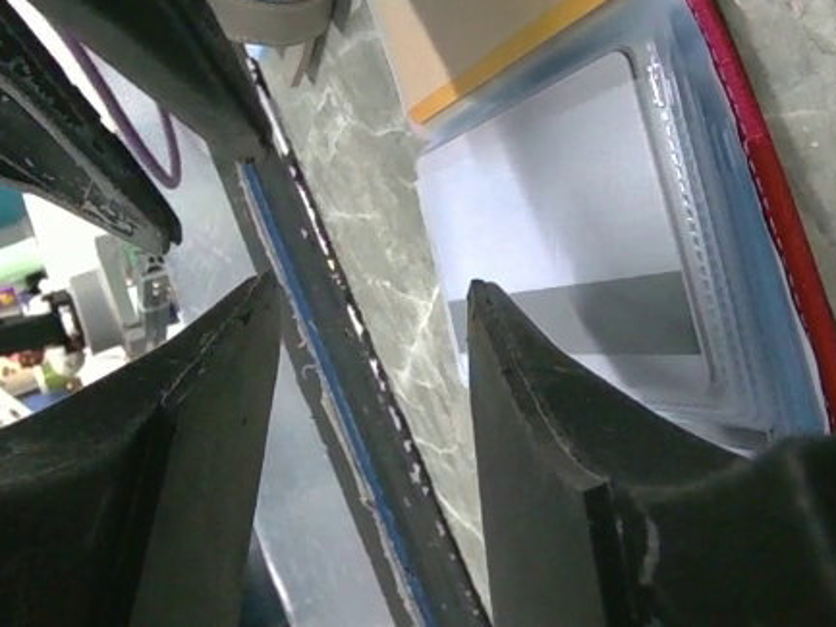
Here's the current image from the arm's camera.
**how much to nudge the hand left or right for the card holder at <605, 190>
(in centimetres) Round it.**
It comes to 4 cm right.

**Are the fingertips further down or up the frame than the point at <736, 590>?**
In the frame, the fingertips appear further up.

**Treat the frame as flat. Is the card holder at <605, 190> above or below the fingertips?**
The card holder at <605, 190> appears above the fingertips in the frame.

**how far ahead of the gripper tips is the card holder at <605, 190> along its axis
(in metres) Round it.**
Close to 0.01 m.

